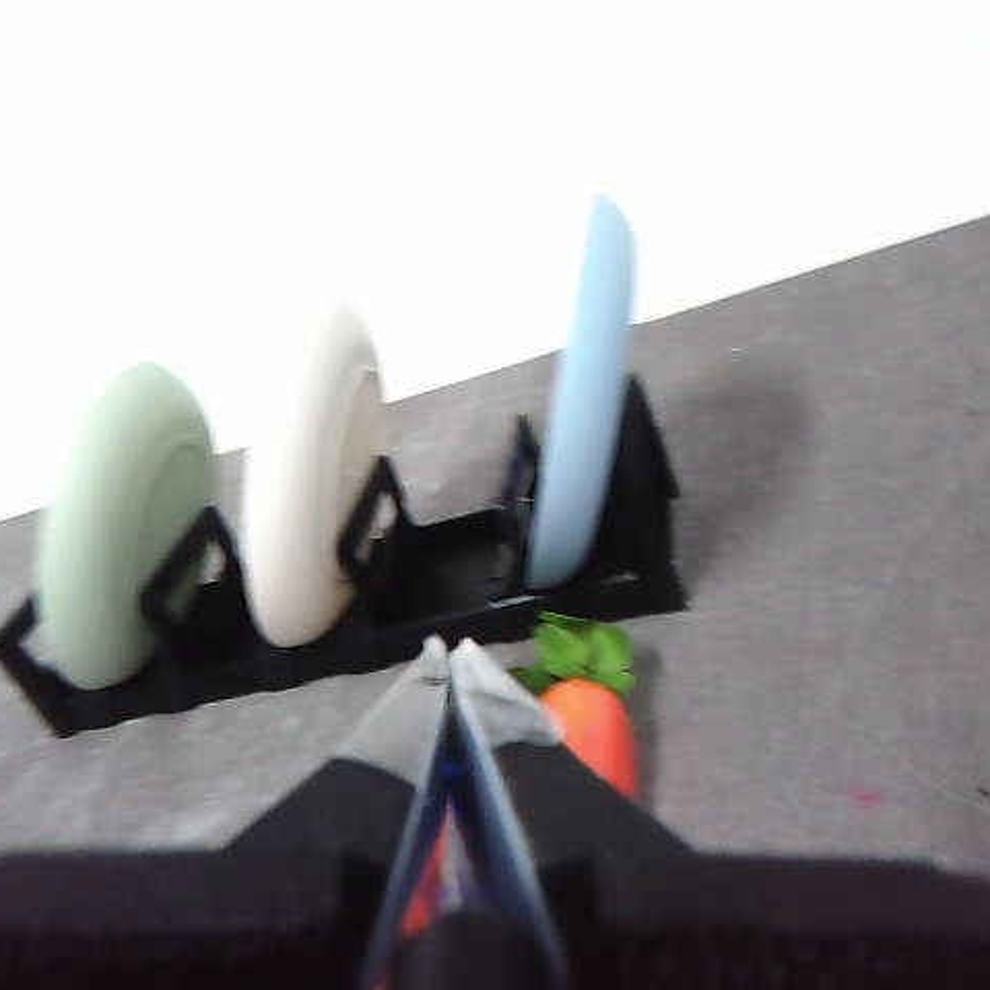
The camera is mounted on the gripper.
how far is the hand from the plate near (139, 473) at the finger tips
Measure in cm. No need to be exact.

40 cm

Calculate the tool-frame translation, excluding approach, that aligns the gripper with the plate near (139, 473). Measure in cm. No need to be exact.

16 cm left; 10 cm down

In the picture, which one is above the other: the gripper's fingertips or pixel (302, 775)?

the gripper's fingertips

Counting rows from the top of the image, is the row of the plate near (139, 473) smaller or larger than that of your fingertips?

smaller

